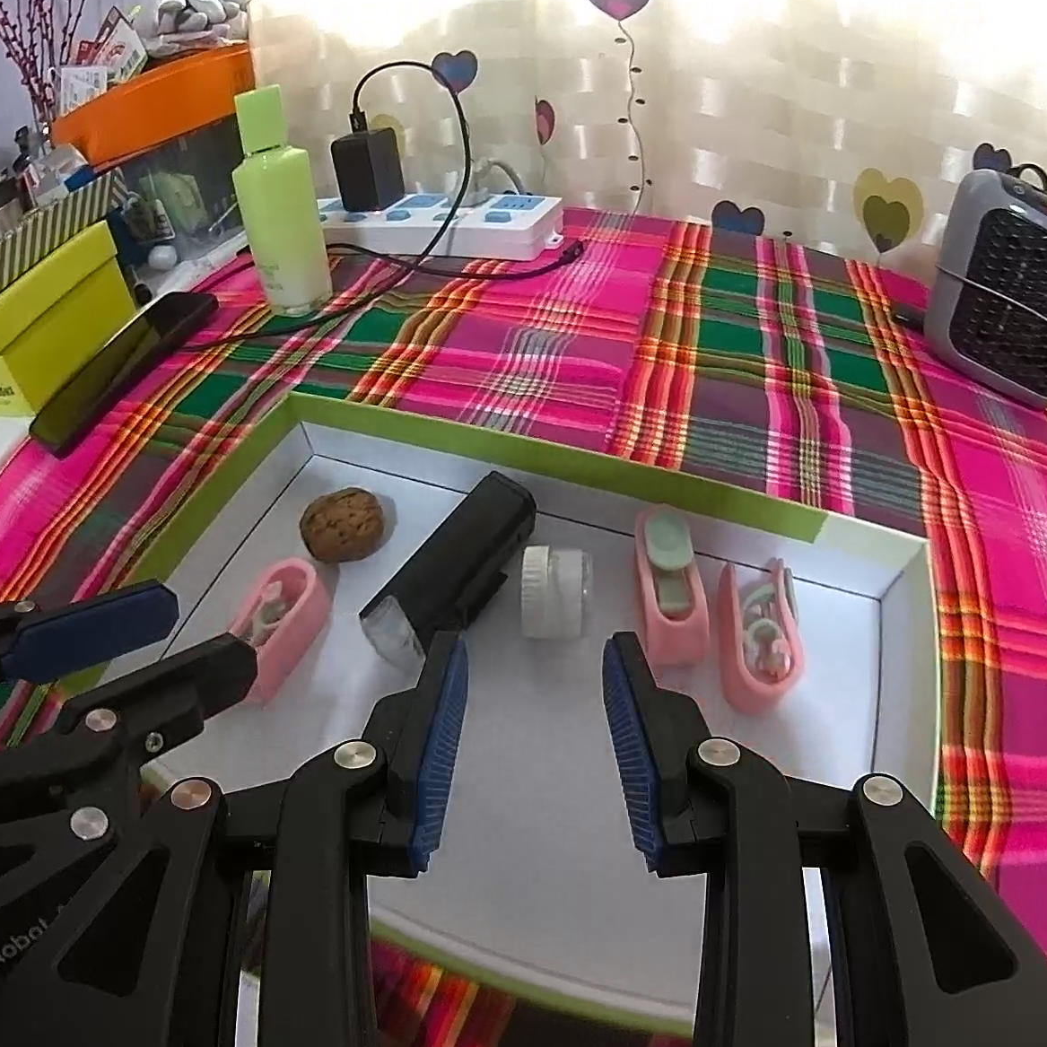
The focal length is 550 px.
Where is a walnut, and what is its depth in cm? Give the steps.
Pixel: (344, 524)
Edges: (331, 493), (354, 561)
Span in pixels = √((354 - 331)² + (561 - 493)²) = 72 px
Physical span ≈ 2.4 cm
Distance = focal length · physical span / span in pixels = 550 · 2.4 / 72 = 18.3 cm
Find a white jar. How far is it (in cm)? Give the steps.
Pixel: (554, 591)
Edges: (554, 639), (557, 548)
Span in pixels = √((557 - 554)² + (639 - 548)²) = 91 px
Physical span ≈ 2.6 cm
Distance = focal length · physical span / span in pixels = 550 · 2.6 / 91 = 15.7 cm
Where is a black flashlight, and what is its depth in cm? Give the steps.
Pixel: (458, 578)
Edges: (421, 543), (486, 603)
Span in pixels = √((486 - 421)² + (603 - 543)²) = 88 px
Physical span ≈ 2.6 cm
Distance = focal length · physical span / span in pixels = 550 · 2.6 / 88 = 16.2 cm
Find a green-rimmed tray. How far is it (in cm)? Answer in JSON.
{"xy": [907, 699], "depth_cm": 12.5}
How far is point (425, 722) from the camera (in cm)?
8.7
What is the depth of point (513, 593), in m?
0.180
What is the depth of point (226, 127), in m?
0.387
